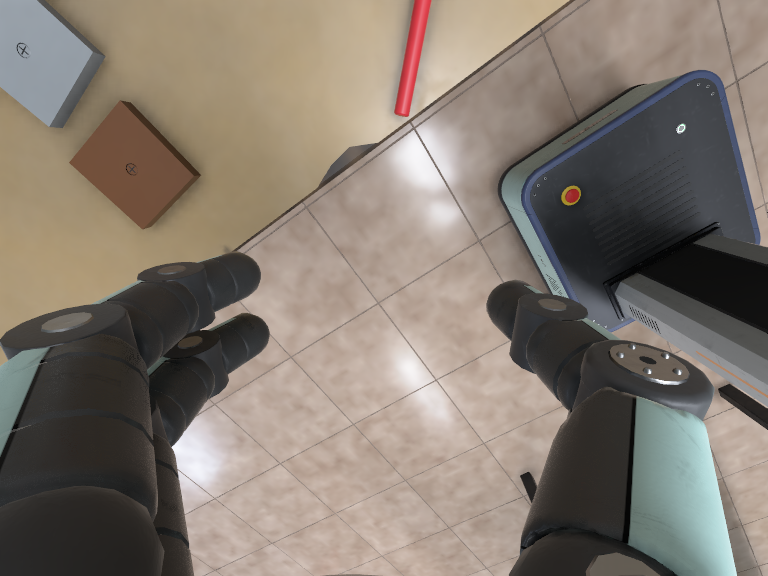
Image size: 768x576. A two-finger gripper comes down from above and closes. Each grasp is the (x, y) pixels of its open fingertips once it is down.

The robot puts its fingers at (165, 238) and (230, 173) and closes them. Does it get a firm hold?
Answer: No

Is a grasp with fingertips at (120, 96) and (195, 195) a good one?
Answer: Yes

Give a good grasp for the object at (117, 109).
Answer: [[109, 202], [172, 132]]

